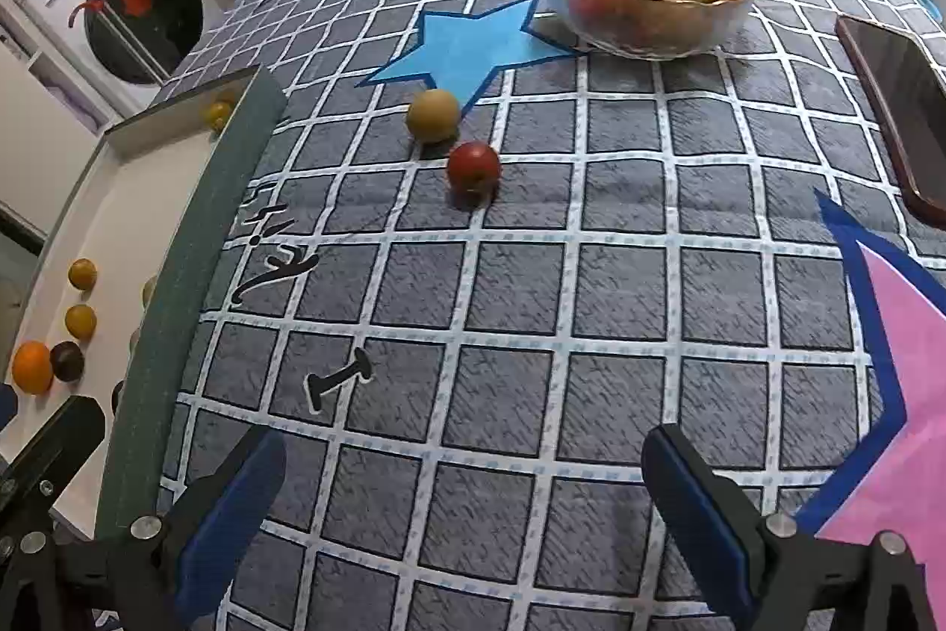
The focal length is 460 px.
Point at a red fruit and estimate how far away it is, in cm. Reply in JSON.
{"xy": [475, 169], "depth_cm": 17.8}
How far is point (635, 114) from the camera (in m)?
0.189
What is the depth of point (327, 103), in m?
0.254
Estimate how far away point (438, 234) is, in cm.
18.8
